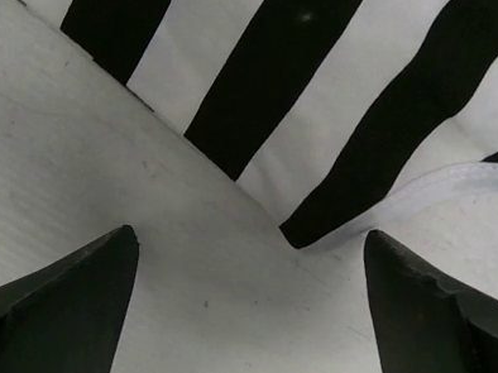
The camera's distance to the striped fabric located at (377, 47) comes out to 12.8 centimetres.
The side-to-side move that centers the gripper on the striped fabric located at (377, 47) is 3.4 centimetres to the right.
